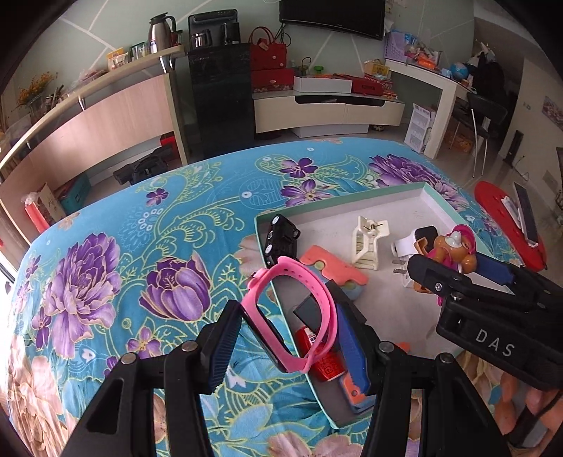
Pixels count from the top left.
Need the closer of the surface at column 301, row 83 and the white plug at column 404, row 246 to the camera. Tell me briefly. The white plug at column 404, row 246 is closer.
Let me know the depth of the surface at column 139, row 141. Tell me briefly. I'd say 1.012 meters.
So how far away from us is the toy dog at column 454, row 246 in this picture? Tell me briefly. I'd estimate 0.132 meters.
How far is the shallow teal-edged tray at column 352, row 196 from me, looking through this camera? Tell me briefly. The camera is 0.273 meters from the shallow teal-edged tray at column 352, row 196.
Depth estimate for the surface at column 105, row 180, please. Tell me briefly. I'd say 1.151 meters.
